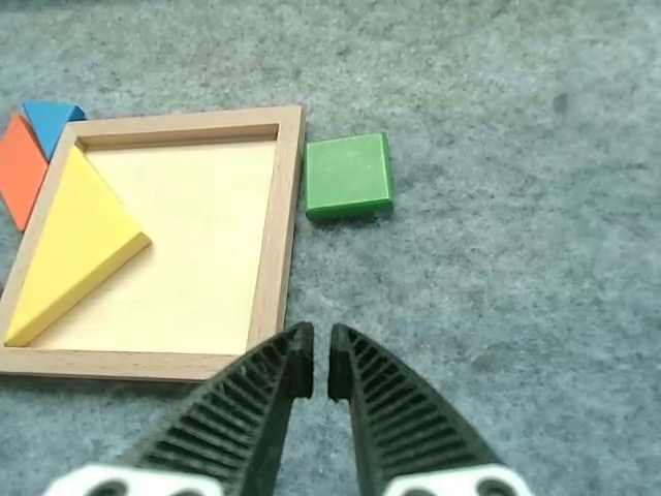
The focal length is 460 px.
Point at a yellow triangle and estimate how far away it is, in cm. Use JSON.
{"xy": [90, 235], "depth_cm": 19.5}
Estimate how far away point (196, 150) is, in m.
0.216
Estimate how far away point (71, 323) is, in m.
0.188
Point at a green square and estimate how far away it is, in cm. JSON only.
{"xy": [347, 169], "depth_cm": 18.8}
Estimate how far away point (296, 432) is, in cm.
15.9
